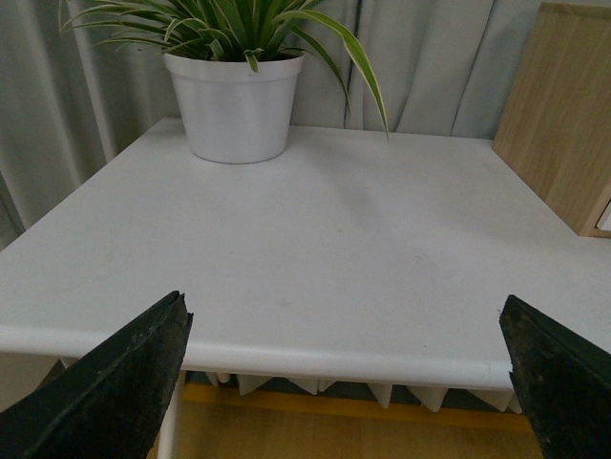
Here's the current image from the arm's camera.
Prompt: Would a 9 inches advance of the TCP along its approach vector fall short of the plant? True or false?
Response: true

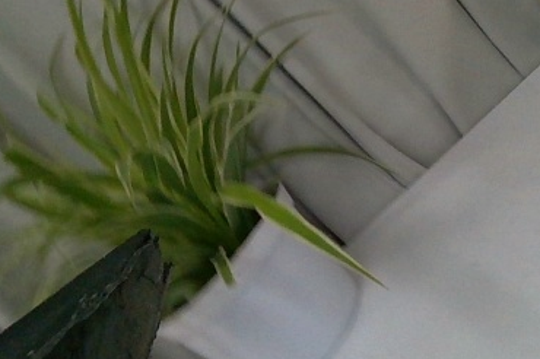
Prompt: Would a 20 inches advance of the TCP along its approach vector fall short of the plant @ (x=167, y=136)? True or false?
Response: false

